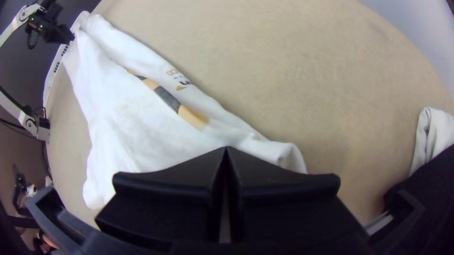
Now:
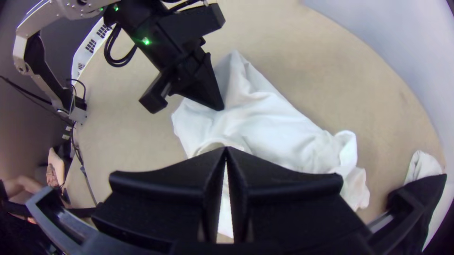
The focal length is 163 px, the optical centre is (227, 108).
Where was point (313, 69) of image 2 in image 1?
[212, 20]
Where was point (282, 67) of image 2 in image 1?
[173, 32]
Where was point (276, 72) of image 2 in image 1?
[166, 39]
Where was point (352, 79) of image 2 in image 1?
[276, 15]
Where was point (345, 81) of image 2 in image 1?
[264, 20]
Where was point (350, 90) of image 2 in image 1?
[274, 30]
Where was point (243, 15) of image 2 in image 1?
out of view
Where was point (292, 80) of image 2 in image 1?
[182, 42]
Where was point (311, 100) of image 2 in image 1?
[205, 58]
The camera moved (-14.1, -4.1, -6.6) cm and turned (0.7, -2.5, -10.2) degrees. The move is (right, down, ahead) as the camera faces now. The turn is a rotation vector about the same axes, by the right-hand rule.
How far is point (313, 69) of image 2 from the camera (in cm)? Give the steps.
Match in image 1: (212, 20)
Lens distortion: too large to triangulate
Depth by eye ≈ 24.9 cm
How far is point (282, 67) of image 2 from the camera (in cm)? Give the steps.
Match in image 1: (173, 32)
Lens distortion: too large to triangulate
Depth by eye ≈ 26.5 cm
